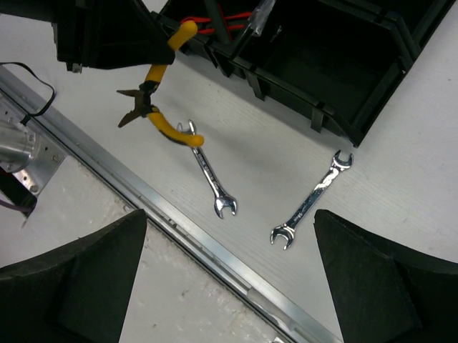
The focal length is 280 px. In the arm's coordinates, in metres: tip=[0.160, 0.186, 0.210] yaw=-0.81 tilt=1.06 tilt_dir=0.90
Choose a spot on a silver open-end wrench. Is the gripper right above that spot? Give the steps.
Silver open-end wrench: at (287, 230)
Spot straight below the gripper: (273, 225)
Offset right in the image ≈ 0.017 m
Offset up in the image ≈ -0.007 m
Image right, in the arm's axes = (cos(yaw), sin(yaw)) = (cos(-0.81), sin(-0.81)) = (0.689, -0.724)
Image up, in the arm's axes = (-sin(yaw), cos(yaw)) = (0.724, 0.689)
Move = offset right × image right + offset up × image up = 0.017 × (0.689, -0.724) + (-0.007) × (0.724, 0.689) = (0.007, -0.017) m
Goal = tip + move = (0.160, 0.186) + (0.007, -0.017) = (0.167, 0.169) m
Distance to move = √(0.007² + (-0.017)²) = 0.018 m
Lined up (within 0.02 m)? 0.018 < 0.02, so yes
